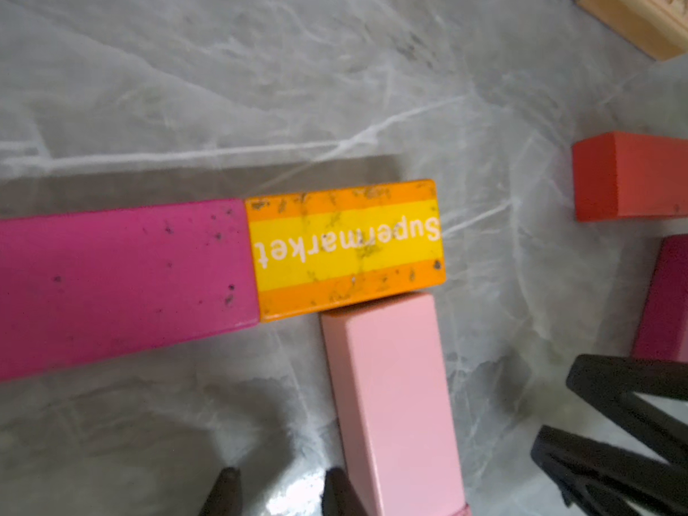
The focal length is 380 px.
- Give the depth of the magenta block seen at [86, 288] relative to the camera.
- 6.8 centimetres
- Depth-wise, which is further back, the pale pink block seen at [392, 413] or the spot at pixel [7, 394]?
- the pale pink block seen at [392, 413]
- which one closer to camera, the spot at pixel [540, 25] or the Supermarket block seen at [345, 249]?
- the Supermarket block seen at [345, 249]
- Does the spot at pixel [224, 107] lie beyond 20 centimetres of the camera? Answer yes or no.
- no
